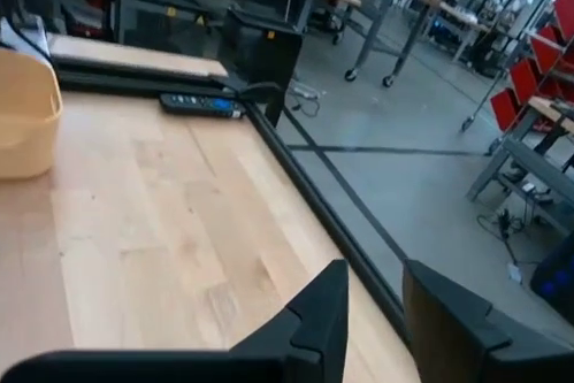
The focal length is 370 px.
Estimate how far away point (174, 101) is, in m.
0.579
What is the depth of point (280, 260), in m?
0.445
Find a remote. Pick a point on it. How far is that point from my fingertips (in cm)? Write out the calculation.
Where the fingertips would meet: pixel (376, 272), depth ≈ 10.9 cm
Remote: pixel (180, 104), depth ≈ 58.1 cm
Forward = object depth - fingertip depth = 58.1 - 10.9 = 47.2 cm
Right of the fingertips ≈ -26.4 cm
Down from the fingertips ≈ -18.5 cm
Distance = √(forward² + right² + down²) = √(47.2² + (-26.4)² + (-18.5)²) = 57.2 cm
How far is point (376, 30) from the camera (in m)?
3.610
